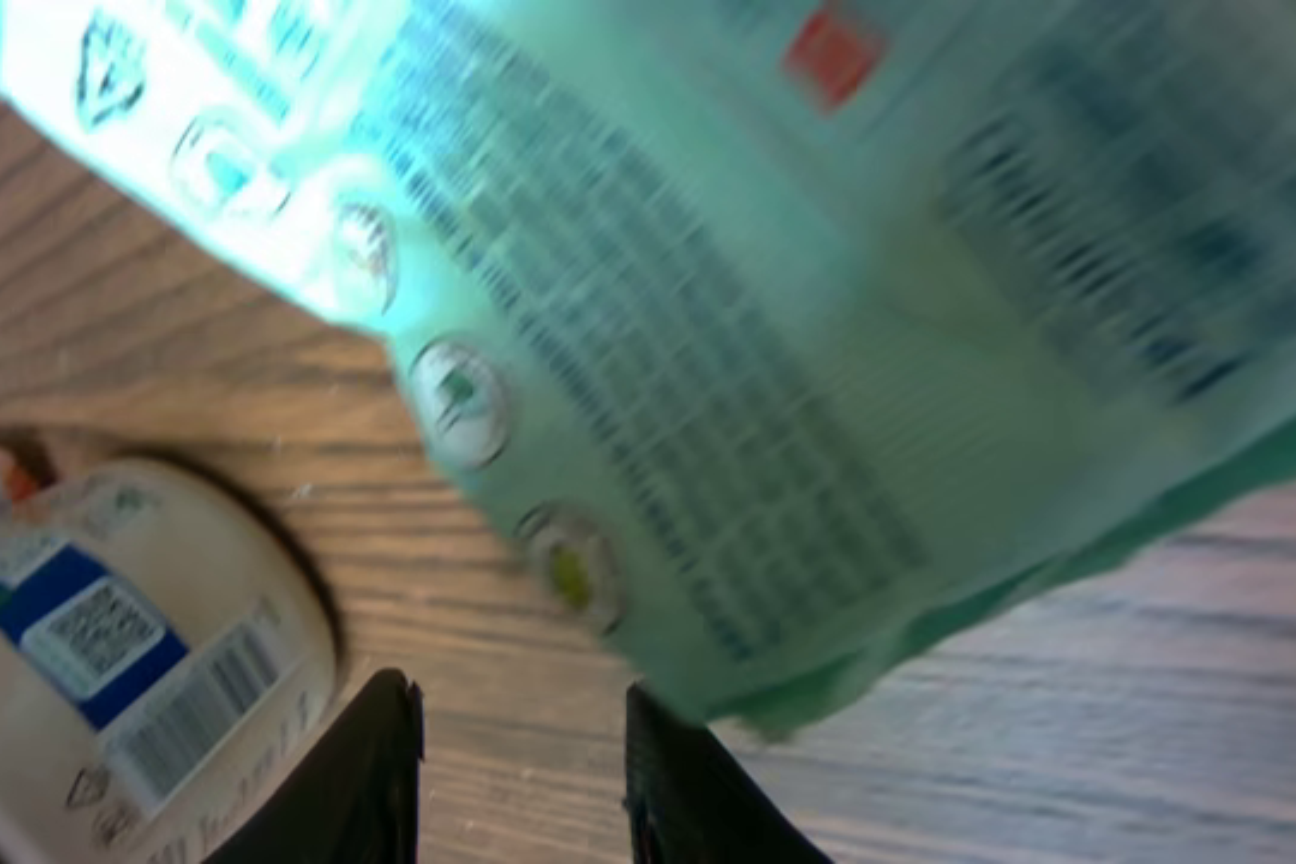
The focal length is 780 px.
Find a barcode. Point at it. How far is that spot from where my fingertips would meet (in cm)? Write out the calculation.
Where the fingertips would meet: at (541, 714), depth: about 9.5 cm
Barcode: at (169, 742), depth: about 11.3 cm
Ahead = object depth - fingertip depth = 11.3 - 9.5 = 1.8 cm
Right of the fingertips: about -5.4 cm
Down from the fingertips: about 1.1 cm
Distance = sqrt(ahead^2 + right^2 + down^2) = sqrt(1.8^2 + (-5.4)^2 + 1.1^2) = 5.8 cm
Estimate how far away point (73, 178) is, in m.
0.121
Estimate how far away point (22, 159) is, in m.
0.124
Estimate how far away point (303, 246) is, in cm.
7.8
